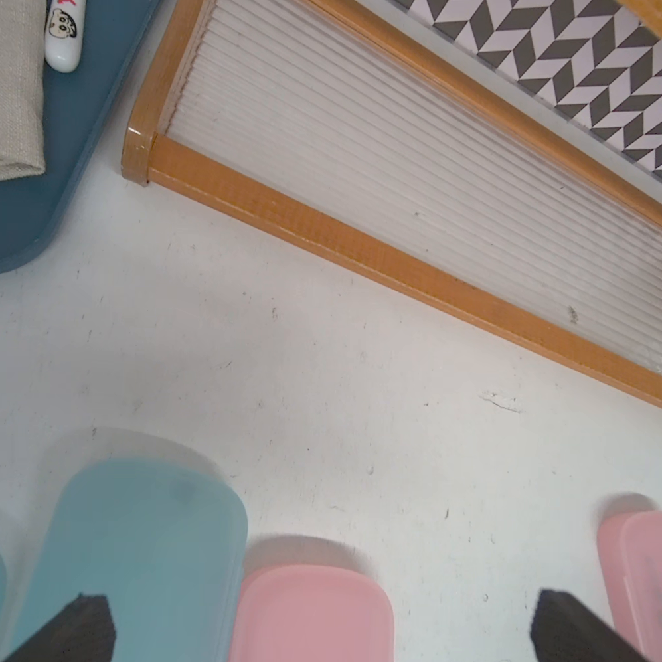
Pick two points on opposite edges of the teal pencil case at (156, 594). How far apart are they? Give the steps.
Physical span ≈ 8.3 cm
Endpoints: (33, 571), (235, 610)
Apparent span = √((235 − 33)² + (610 − 571)²) = 206 px
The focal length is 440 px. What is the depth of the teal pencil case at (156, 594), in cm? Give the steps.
Distance from the camera = focal length × physical span / apparent span = 440 × 8.3 / 206 = 17.7 cm
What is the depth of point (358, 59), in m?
0.327
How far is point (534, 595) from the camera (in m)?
0.266
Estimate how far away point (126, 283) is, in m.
0.223
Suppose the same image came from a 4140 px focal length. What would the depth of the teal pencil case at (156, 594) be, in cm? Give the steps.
Distance from the camera = focal length × physical span / apparent span = 4140 × 8.3 / 206 = 166.8 cm
